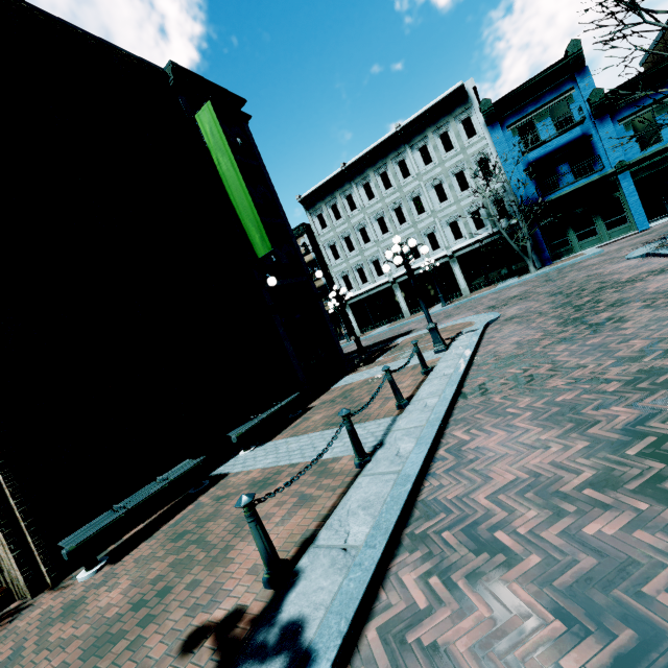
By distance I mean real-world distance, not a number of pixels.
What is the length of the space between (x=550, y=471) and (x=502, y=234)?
78.4 ft

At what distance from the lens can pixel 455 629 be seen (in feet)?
7.34

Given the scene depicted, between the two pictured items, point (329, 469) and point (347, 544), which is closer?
point (347, 544)

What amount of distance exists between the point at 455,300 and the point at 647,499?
79.5ft

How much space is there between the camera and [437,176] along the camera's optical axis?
24844 mm

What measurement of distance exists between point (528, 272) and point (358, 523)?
77.7 feet

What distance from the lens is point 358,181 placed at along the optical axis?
90.7ft

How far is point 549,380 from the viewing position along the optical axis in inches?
212

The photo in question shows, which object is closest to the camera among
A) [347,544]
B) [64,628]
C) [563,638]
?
[563,638]

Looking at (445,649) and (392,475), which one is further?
(392,475)

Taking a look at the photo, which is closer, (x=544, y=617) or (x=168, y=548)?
(x=544, y=617)

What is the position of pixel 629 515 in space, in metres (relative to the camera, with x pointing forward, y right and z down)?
(2.53, 2.24, 1.37)

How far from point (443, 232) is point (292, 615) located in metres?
26.2

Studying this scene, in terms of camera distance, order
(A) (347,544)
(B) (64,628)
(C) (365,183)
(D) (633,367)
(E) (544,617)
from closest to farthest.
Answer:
(E) (544,617), (A) (347,544), (B) (64,628), (D) (633,367), (C) (365,183)

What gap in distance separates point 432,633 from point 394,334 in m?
19.1

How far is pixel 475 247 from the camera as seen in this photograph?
80.5ft

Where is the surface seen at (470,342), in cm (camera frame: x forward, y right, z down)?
(952, 388, 25)

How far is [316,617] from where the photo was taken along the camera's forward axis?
8.56 ft

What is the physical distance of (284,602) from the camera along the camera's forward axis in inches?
114

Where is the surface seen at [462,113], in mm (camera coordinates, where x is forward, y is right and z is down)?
(23047, 8895, -15233)

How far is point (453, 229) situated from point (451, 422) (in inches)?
906

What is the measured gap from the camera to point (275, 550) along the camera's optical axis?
3.22 m

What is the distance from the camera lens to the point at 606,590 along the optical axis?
2102mm
